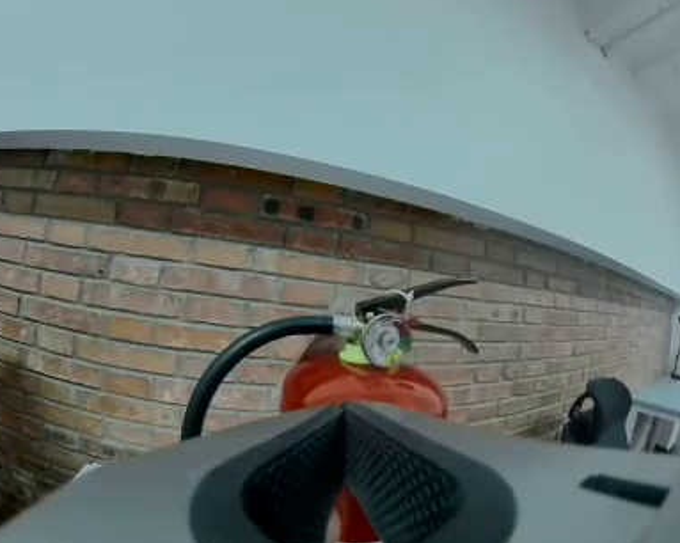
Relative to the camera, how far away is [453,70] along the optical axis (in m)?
0.52

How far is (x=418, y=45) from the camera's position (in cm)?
49.4

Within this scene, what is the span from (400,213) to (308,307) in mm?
315

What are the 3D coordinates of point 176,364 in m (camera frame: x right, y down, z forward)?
(-0.333, 0.191, 0.483)

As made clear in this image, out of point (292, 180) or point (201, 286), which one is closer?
point (201, 286)

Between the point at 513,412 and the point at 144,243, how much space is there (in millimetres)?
1120

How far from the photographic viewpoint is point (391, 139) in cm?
47.0

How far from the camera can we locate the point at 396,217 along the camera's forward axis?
63.3 centimetres

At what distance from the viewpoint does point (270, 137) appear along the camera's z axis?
412 mm

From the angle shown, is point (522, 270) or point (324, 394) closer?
point (324, 394)

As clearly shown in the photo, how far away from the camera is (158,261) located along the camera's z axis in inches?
19.12

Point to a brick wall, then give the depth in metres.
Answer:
[94, 293], 0.442 metres

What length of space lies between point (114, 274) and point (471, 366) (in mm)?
893

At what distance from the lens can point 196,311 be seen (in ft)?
1.65

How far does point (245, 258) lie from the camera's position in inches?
21.06

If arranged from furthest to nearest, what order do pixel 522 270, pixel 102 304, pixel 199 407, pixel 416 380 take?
1. pixel 522 270
2. pixel 102 304
3. pixel 416 380
4. pixel 199 407

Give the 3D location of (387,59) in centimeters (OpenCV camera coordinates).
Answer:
(10.0, -44.6, 47.1)

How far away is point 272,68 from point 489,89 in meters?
0.53
